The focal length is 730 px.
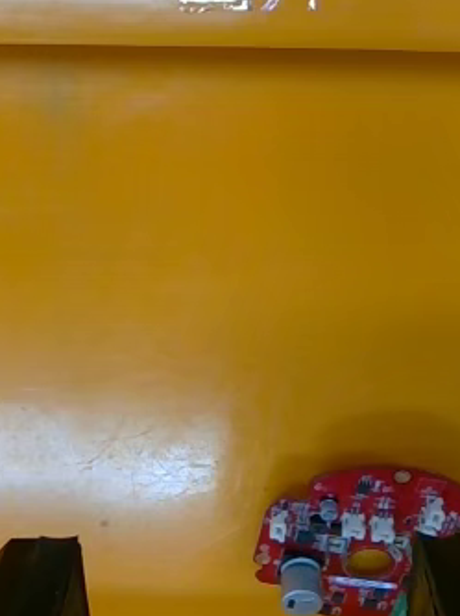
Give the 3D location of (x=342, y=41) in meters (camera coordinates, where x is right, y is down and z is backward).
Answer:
(0.026, -0.061, -0.160)

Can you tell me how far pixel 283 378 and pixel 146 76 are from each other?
11.9 centimetres

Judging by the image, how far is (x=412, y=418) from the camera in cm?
27.9

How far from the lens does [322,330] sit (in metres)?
0.264

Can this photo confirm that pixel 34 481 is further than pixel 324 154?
Yes

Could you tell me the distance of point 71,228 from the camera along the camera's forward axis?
0.820ft

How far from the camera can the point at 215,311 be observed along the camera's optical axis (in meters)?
0.262

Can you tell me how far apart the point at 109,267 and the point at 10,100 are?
6.5 cm

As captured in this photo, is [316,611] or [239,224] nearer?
[239,224]

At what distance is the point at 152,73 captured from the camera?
22.6 cm

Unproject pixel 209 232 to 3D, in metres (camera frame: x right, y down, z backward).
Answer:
(-0.007, -0.026, -0.249)

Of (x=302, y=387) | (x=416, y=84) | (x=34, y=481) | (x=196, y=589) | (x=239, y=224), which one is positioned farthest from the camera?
(x=196, y=589)

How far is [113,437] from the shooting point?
287 mm

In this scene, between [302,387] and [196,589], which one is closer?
[302,387]

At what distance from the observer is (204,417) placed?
0.281 m

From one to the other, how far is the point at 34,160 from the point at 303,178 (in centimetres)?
9.0

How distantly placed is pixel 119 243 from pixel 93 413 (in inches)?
2.76

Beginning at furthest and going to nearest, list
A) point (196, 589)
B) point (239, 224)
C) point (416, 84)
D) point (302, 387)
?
point (196, 589) → point (302, 387) → point (239, 224) → point (416, 84)

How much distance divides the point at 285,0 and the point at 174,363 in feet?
0.489

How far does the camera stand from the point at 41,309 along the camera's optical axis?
26.4cm

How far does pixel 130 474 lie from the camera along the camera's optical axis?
0.965 ft

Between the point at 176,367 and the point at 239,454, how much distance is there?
0.044 meters

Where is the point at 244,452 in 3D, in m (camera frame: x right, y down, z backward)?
(0.006, 0.055, -0.288)
